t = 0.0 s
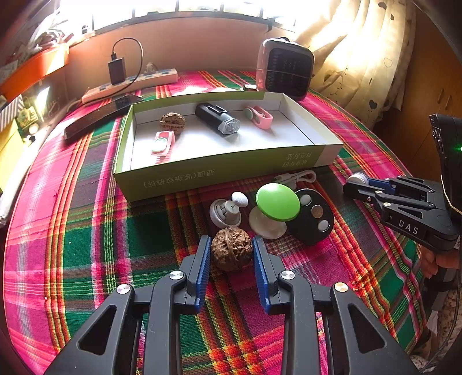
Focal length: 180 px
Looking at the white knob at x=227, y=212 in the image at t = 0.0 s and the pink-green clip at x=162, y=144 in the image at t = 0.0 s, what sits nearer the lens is the white knob.
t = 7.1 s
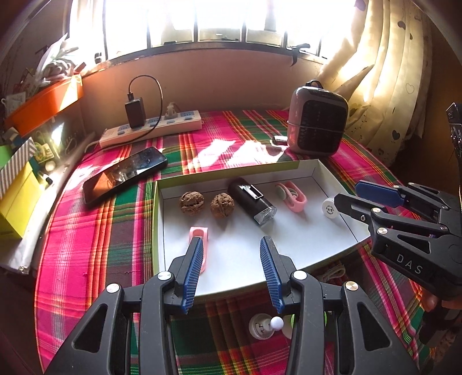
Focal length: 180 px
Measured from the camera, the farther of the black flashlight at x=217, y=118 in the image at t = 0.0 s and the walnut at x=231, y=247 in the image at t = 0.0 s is the black flashlight.
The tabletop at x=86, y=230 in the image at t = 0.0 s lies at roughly 0.118 m from the camera.
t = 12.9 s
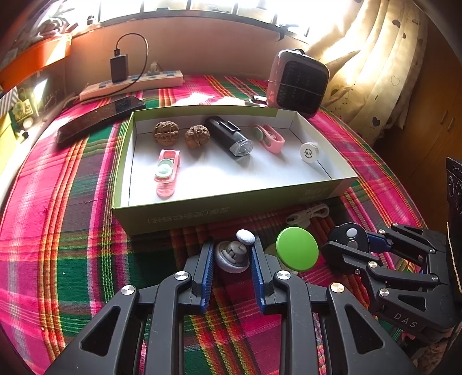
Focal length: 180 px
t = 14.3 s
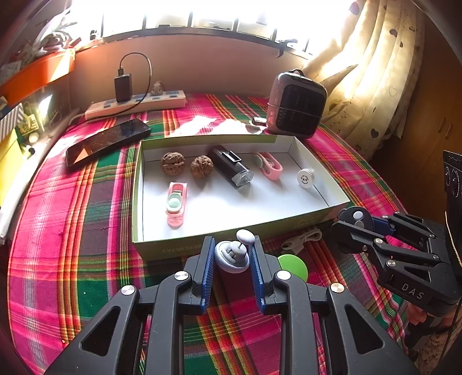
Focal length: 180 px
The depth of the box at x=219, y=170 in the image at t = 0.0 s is 0.147 m.
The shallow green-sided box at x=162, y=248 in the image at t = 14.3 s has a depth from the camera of 0.128 m.
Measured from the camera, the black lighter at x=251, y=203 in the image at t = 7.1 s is 0.206 m away.
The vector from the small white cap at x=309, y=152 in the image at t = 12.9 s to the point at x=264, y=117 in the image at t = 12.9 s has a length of 0.086 m.
